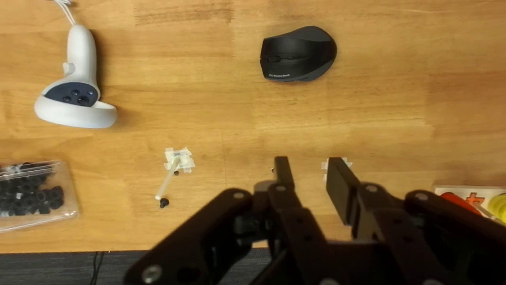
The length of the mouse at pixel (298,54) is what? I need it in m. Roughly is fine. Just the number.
0.10
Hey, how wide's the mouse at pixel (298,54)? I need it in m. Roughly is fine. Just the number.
0.07
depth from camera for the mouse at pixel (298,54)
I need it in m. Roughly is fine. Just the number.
0.38
